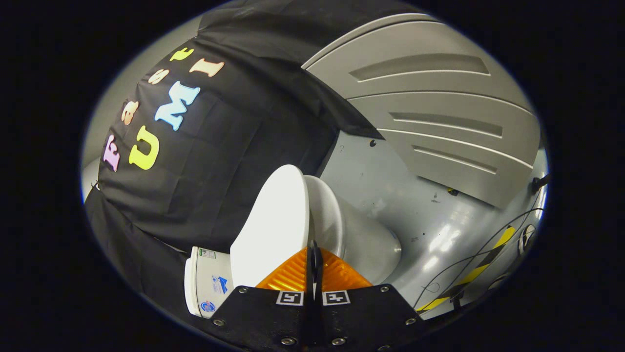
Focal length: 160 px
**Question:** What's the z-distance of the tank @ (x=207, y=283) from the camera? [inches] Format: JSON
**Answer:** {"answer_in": 11.2}

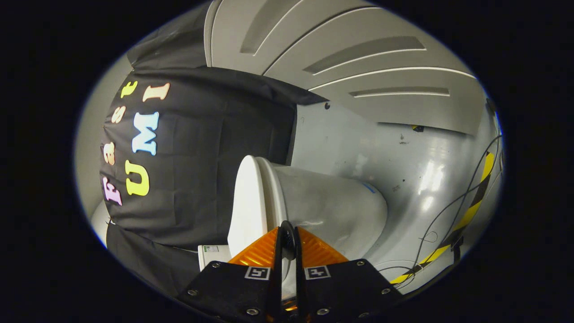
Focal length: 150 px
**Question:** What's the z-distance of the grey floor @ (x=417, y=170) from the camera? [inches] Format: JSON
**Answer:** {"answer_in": 12.9}

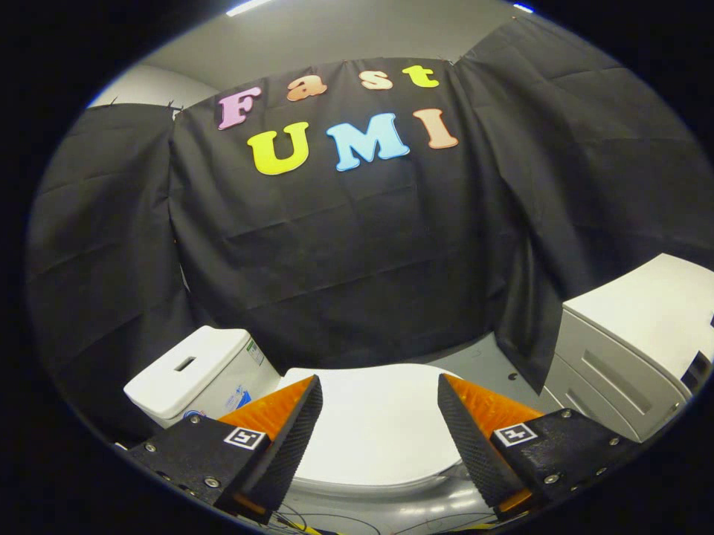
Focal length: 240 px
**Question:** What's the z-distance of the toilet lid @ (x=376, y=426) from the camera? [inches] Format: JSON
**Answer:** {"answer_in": 13.0}

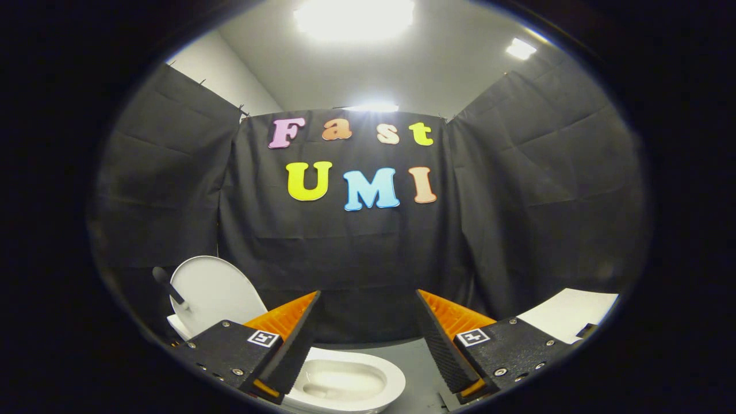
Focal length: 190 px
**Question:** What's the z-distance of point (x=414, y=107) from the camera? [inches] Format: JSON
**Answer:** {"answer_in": 115.7}

